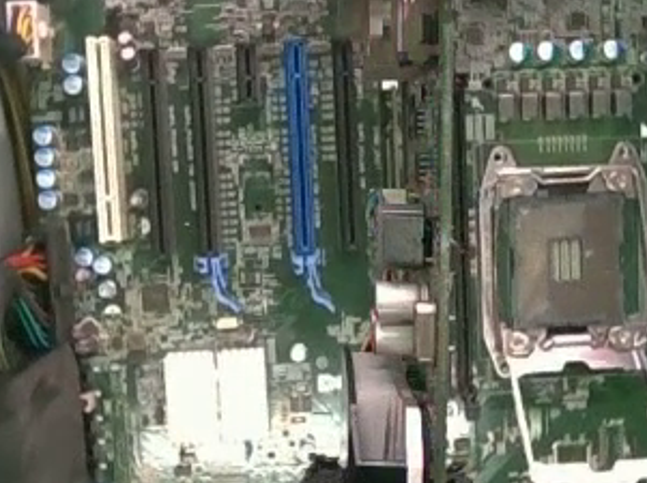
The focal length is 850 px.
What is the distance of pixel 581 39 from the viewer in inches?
14.41

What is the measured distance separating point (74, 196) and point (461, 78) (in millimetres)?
174

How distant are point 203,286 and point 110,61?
10.4cm

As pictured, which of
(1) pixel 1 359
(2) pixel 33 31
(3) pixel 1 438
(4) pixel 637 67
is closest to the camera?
(3) pixel 1 438

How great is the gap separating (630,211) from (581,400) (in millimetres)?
88

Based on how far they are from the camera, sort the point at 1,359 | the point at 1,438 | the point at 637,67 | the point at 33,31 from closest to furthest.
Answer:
1. the point at 1,438
2. the point at 1,359
3. the point at 33,31
4. the point at 637,67

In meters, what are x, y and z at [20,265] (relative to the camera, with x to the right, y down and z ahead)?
(-0.118, 0.009, 0.333)

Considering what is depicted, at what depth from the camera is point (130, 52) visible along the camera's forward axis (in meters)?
0.35

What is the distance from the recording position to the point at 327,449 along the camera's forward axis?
382 mm

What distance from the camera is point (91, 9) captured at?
0.36m

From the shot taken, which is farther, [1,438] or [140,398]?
[140,398]

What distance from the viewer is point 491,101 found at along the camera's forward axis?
1.210 feet

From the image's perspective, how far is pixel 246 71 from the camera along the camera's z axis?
0.36 m

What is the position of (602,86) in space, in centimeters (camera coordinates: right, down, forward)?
(12.3, -6.8, 36.8)

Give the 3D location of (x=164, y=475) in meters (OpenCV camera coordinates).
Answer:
(-0.071, 0.105, 0.383)

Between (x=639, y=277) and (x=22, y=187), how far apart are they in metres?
0.28

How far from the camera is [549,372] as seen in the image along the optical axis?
373 millimetres

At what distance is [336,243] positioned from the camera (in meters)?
0.37

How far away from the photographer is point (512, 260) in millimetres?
374

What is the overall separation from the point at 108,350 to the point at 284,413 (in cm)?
8.3

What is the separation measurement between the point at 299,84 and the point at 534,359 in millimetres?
157

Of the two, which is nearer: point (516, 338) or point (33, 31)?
point (33, 31)
